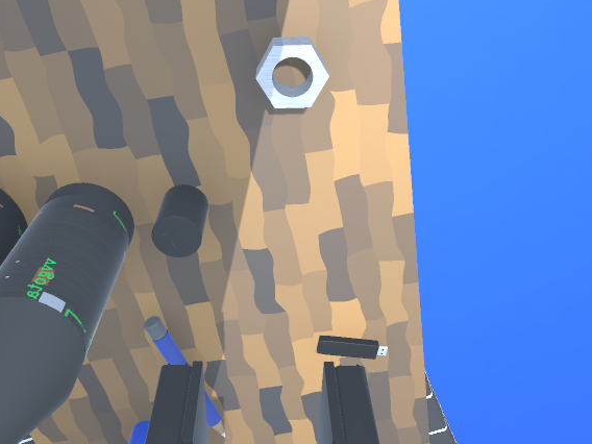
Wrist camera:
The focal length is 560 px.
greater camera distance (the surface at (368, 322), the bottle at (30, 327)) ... surface at (368, 322)
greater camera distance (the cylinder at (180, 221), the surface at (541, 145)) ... surface at (541, 145)
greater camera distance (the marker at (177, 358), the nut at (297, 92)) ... marker
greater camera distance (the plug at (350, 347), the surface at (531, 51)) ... surface at (531, 51)
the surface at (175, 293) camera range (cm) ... 37
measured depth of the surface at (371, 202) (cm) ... 34
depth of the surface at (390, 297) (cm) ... 38
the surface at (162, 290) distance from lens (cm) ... 37
